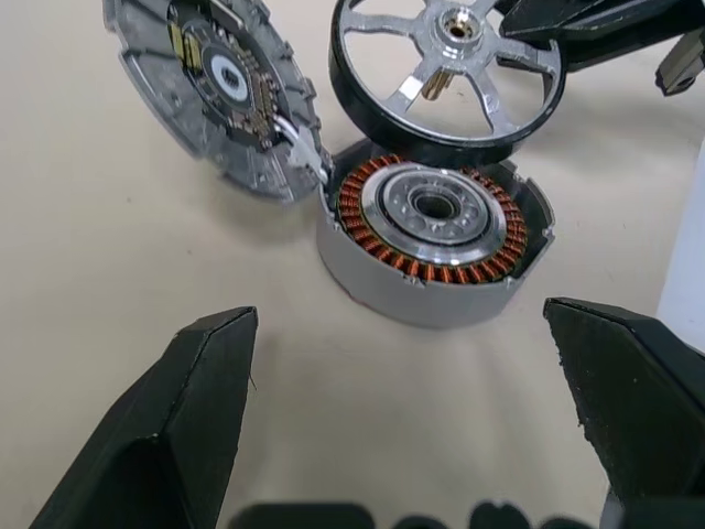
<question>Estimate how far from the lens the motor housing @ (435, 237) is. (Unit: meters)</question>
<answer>About 0.136 m</answer>
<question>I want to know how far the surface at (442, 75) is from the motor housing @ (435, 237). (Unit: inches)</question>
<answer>About 2.2 in</answer>
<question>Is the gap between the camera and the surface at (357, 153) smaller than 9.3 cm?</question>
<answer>No</answer>
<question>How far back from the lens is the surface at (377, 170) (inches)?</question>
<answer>About 6.2 in</answer>
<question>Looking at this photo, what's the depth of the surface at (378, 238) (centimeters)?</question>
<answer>About 13.4 cm</answer>
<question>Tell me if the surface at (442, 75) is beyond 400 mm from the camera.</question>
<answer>No</answer>
